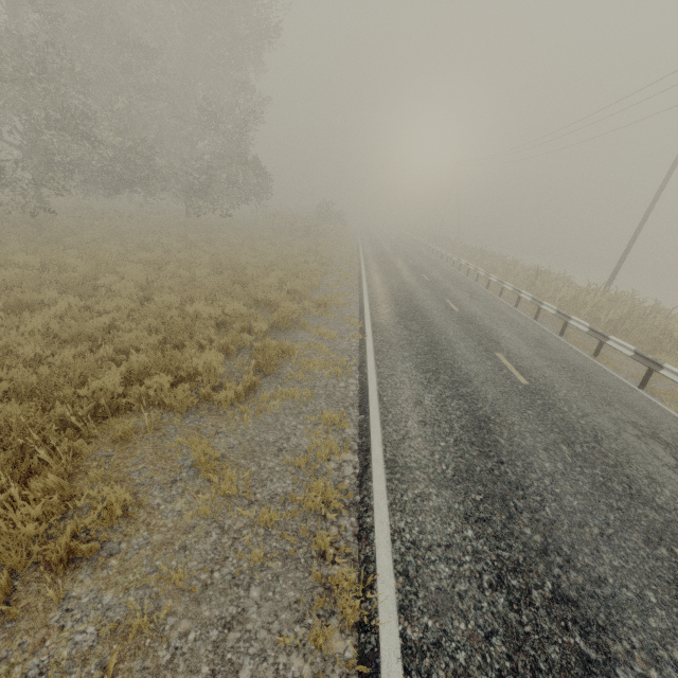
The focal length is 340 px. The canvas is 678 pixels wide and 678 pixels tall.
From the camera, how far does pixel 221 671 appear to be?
2.63 meters

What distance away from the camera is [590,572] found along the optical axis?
3627mm

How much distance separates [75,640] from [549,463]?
5.94 meters

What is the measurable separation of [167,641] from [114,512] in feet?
4.27

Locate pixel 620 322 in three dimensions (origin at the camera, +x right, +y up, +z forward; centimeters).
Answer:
(1087, 63, 1310)

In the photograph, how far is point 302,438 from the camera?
17.5 feet

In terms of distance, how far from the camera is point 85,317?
796cm

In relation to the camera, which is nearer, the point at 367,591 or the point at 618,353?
the point at 367,591

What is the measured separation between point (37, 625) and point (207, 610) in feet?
4.22

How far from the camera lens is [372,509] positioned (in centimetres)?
411

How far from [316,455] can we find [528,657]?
306 cm

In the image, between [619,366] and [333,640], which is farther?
[619,366]

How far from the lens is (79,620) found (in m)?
2.79

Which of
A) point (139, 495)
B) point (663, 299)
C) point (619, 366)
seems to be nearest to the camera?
point (139, 495)

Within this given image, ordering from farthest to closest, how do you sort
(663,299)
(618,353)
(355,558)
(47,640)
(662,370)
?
1. (663,299)
2. (618,353)
3. (662,370)
4. (355,558)
5. (47,640)

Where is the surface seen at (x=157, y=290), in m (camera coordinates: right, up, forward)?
(-5.25, 1.39, 9.79)

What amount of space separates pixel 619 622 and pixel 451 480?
196 cm

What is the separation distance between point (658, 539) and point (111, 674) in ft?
19.2

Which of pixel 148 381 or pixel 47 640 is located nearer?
pixel 47 640

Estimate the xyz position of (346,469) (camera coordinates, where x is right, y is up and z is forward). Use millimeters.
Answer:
(113, -1856, 4809)

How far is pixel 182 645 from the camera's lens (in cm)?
274

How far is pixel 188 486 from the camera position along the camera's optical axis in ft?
13.6

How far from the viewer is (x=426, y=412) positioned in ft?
20.2
